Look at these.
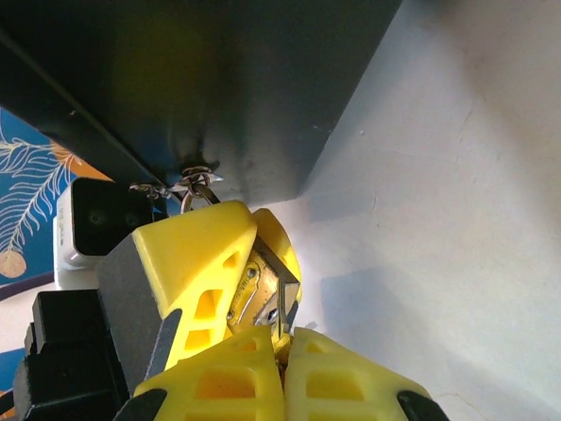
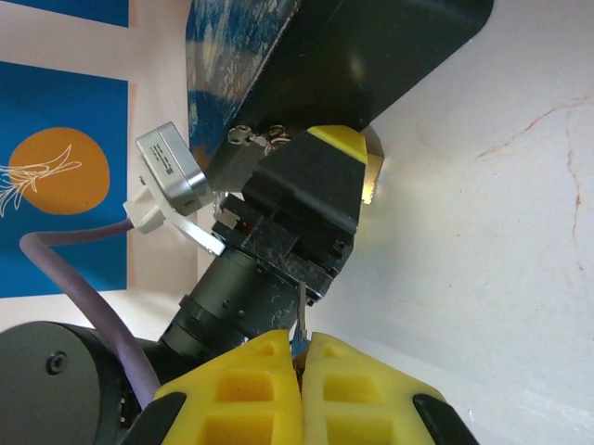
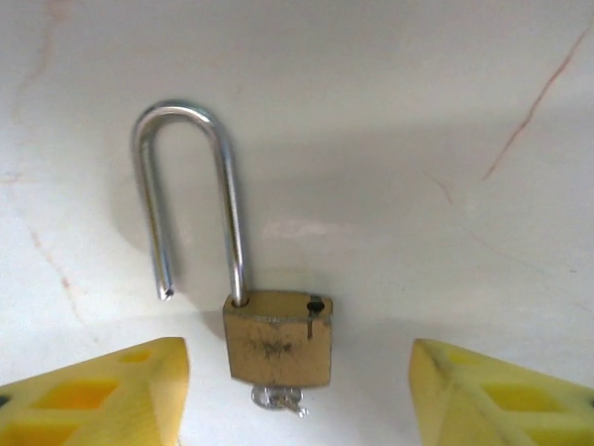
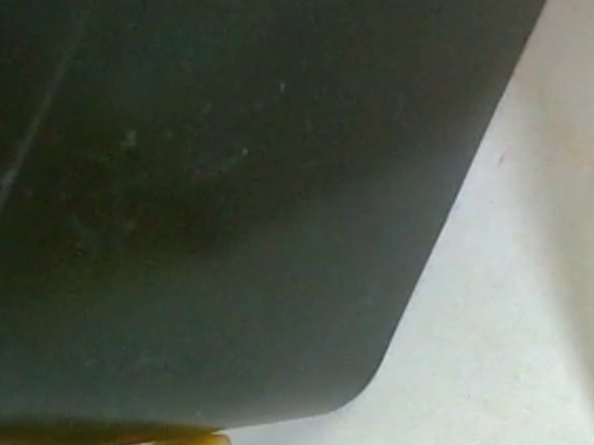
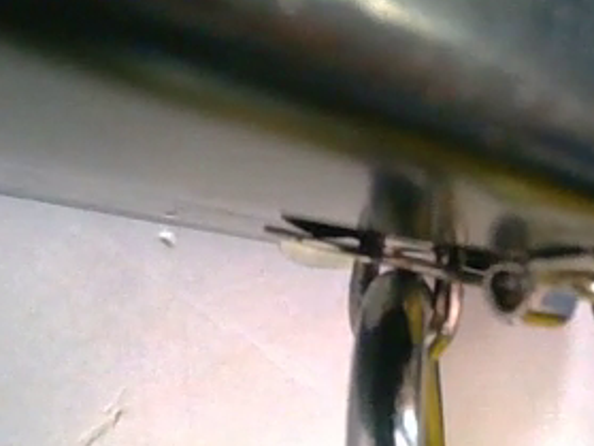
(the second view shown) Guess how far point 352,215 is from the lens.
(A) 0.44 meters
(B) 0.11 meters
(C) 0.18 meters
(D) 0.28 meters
(C) 0.18 meters
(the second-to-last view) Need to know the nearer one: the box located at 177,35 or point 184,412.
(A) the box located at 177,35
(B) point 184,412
(A) the box located at 177,35
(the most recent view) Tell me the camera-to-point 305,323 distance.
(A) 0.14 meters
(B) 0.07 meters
(A) 0.14 meters
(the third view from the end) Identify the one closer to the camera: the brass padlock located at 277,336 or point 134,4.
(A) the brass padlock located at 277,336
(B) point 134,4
(B) point 134,4
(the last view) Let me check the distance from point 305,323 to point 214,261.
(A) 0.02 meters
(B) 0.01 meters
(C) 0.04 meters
(A) 0.02 meters
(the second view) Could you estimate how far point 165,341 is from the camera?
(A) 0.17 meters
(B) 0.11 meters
(A) 0.17 meters
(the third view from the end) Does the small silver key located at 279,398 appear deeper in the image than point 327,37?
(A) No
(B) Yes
(B) Yes
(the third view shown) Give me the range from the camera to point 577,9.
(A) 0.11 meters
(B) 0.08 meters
(B) 0.08 meters
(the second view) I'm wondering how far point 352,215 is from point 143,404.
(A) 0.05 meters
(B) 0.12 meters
(B) 0.12 meters
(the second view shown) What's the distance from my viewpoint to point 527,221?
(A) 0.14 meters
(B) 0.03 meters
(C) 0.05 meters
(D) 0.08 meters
(A) 0.14 meters
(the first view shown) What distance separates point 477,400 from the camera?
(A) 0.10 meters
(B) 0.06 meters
(A) 0.10 meters
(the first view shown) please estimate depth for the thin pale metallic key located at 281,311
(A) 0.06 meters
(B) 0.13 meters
(B) 0.13 meters
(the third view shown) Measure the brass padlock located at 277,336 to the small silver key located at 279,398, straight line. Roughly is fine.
0.03 meters
